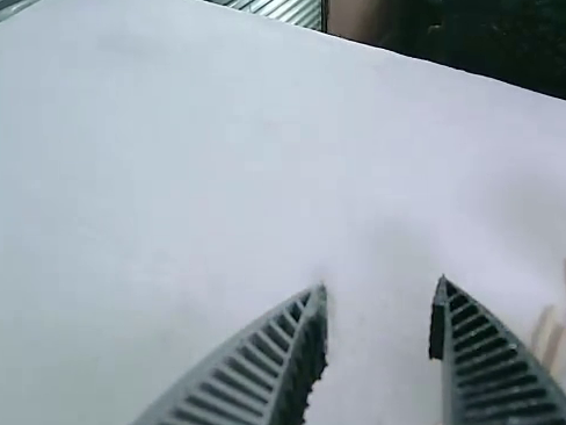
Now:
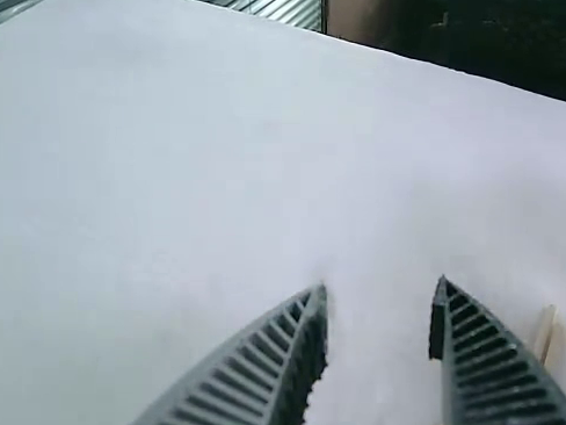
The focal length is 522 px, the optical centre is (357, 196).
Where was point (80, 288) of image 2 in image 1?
[79, 287]
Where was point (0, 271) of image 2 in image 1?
out of view
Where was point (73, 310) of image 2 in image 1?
[72, 309]
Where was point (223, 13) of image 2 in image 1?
[222, 11]
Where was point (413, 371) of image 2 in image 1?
[414, 370]
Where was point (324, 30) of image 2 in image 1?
[324, 29]
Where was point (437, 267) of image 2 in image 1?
[438, 267]
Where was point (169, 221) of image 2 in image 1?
[169, 220]
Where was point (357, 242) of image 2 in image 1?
[358, 241]
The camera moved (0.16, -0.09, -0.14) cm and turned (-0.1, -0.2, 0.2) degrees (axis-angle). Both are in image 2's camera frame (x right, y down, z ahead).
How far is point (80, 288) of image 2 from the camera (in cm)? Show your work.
Same point in image 1: (79, 287)
Lens distortion: small
Corrected for the turn = (79, 287) rotated by (0.1, 0.2, -0.2) degrees = (82, 287)
Shift in x = 82 - 80 = 2 px, too small to triangulate
Depth by eye ≈ 29.0 cm
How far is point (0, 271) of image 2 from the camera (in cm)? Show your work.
Same point in image 1: out of view, so can't triangulate
Depth by eye ≈ 29.6 cm
